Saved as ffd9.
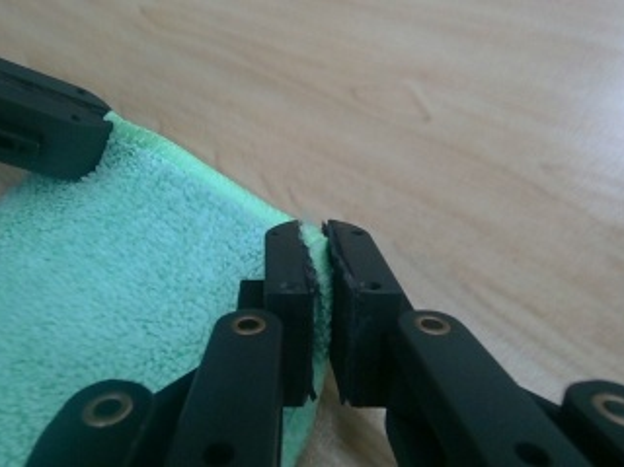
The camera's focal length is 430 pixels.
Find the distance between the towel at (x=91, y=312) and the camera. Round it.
10 cm.
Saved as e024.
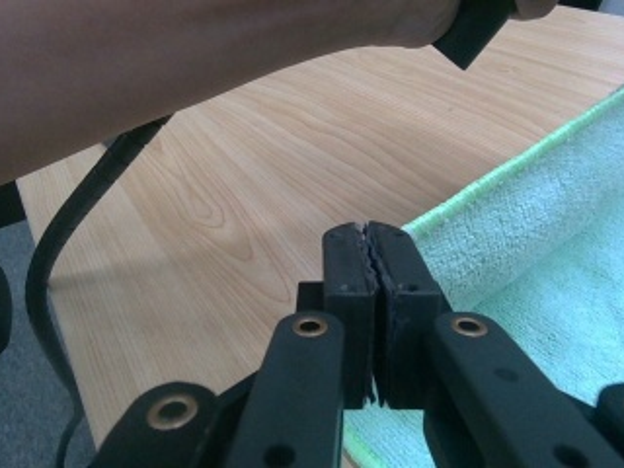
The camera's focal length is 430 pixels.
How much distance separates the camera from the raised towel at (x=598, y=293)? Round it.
20 cm.
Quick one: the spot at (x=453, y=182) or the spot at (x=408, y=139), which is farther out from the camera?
The spot at (x=408, y=139).
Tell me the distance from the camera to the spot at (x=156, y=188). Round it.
30 cm.
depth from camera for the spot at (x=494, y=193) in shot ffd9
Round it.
13 cm.
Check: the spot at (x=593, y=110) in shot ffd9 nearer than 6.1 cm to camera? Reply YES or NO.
NO.
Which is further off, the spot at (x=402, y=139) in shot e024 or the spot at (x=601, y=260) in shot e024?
The spot at (x=402, y=139) in shot e024.
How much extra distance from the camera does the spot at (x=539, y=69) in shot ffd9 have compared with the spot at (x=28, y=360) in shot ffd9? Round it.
7 cm.
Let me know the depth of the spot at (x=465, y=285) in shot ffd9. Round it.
12 cm.
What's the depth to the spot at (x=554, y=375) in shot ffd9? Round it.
10 cm.
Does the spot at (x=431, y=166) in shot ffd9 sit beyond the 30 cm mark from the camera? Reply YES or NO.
NO.
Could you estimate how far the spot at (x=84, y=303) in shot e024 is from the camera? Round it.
23 cm.
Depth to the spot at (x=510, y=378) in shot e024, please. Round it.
6 cm.
